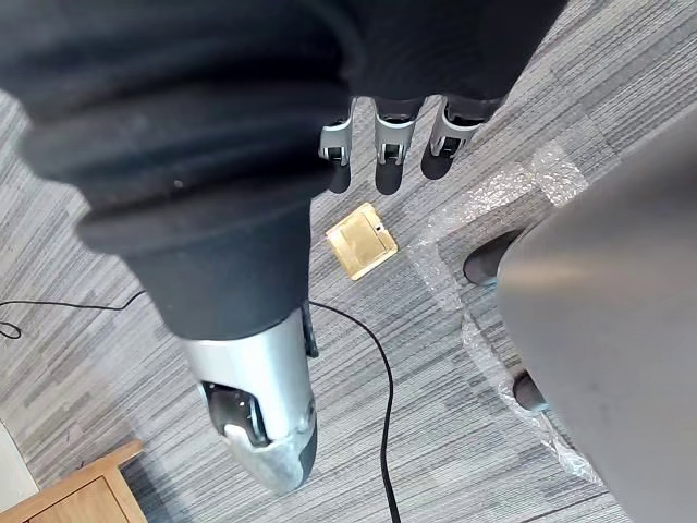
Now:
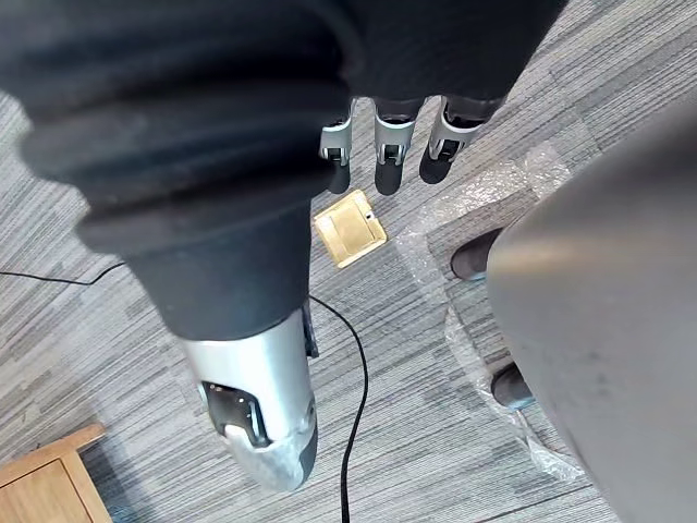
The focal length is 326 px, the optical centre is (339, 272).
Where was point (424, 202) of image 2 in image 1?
[432, 210]
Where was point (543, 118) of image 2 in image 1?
[548, 118]
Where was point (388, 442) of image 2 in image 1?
[412, 450]
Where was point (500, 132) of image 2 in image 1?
[504, 136]
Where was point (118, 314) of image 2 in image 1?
[148, 336]
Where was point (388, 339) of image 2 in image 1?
[405, 347]
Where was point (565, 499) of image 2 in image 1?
[597, 501]
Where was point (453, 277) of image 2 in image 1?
[467, 282]
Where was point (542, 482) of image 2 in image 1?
[572, 484]
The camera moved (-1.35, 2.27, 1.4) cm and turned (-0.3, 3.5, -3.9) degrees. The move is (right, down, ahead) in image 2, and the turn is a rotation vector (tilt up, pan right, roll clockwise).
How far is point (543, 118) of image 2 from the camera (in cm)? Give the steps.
In image 1: (548, 118)
Lens distortion: small
With the camera's turn undone = (548, 118) rotated by (0.3, -3.5, 3.9) degrees = (531, 135)
Disparity in y = 135 - 118 = 17 px
Pixels from centre = 135 - 272 = -137 px
Depth = (focal length × move down - pixels from centre × move ahead) / disparity = (326 × 2.27 - (-137) × 1.4) / 17 = (740.02 - (-191.8)) / 17 = 931.82 / 17 = 54.8 cm
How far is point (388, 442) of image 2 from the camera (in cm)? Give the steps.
In image 1: (412, 450)
Lens distortion: small
With the camera's turn undone = (412, 450) rotated by (0.3, -3.5, 3.9) degrees = (379, 450)
Disparity in x = 379 - 388 = -9 px, too small to triangulate
Depth ≈ 64.3 cm
